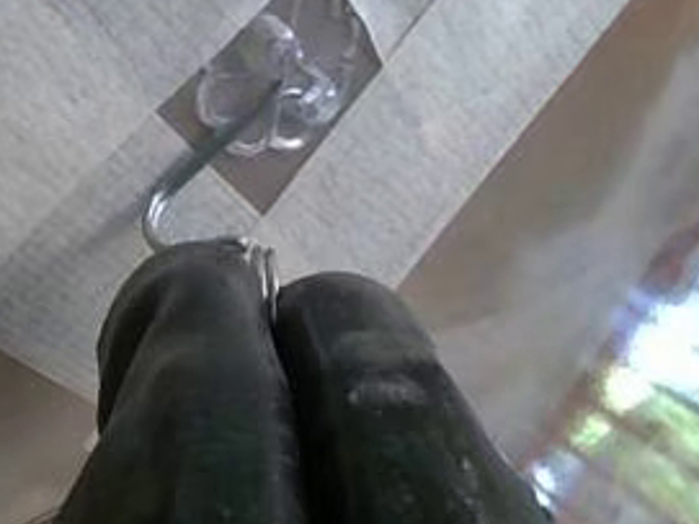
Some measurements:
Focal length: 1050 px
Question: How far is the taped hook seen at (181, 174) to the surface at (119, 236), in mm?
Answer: 10 millimetres

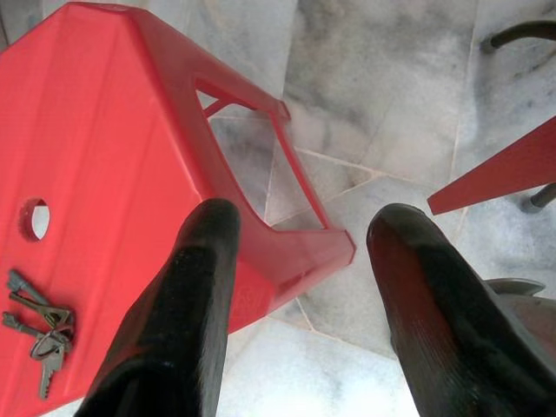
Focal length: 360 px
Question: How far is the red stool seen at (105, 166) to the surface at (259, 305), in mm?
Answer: 139 millimetres

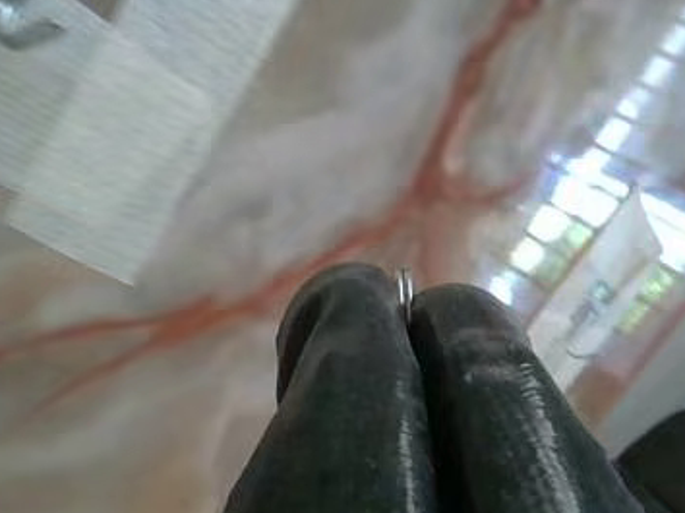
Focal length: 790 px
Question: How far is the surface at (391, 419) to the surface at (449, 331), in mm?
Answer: 18 millimetres

